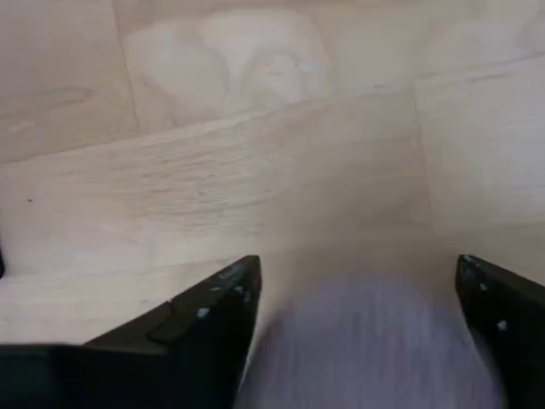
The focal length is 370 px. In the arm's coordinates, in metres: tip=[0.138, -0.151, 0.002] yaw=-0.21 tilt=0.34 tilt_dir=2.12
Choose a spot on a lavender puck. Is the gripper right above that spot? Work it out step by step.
Lavender puck: pixel (370, 348)
Spot straight below the gripper: (359, 263)
Offset right in the image ~ 0.005 m
Offset up in the image ~ -0.027 m
Image right, in the arm's axes = (cos(yaw), sin(yaw)) = (cos(-0.21), sin(-0.21)) = (0.978, -0.208)
Image up, in the arm's axes = (-sin(yaw), cos(yaw)) = (0.208, 0.978)
Move = offset right * image right + offset up * image up = 0.005 * (0.978, -0.208) + (-0.027) * (0.208, 0.978) = (-0.001, -0.027) m
Target = tip + move = (0.138, -0.151) + (-0.001, -0.027) = (0.137, -0.178) m
Length of the move = sqrt((-0.001)**2 + (-0.027)**2) = 0.027 m
Lined up (within 0.02 m)? 0.027 >= 0.02, so no
